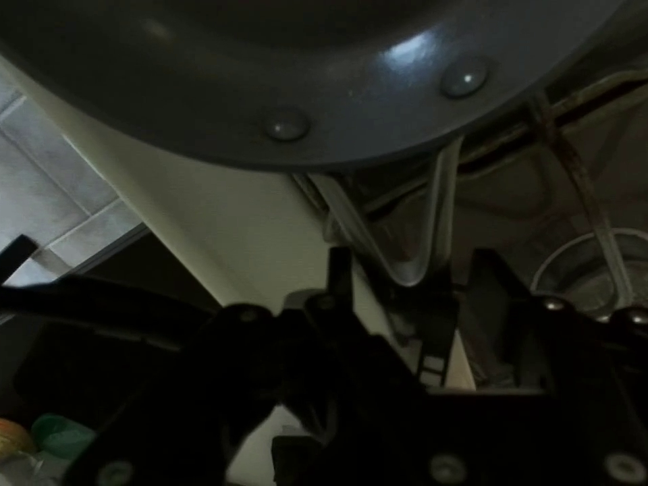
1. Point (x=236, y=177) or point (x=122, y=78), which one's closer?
point (x=122, y=78)
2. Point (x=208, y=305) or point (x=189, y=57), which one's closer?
point (x=189, y=57)
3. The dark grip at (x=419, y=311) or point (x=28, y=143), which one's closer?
the dark grip at (x=419, y=311)
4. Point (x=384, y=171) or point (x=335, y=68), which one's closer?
point (x=335, y=68)
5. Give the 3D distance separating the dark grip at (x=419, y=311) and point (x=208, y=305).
about 37.3 cm
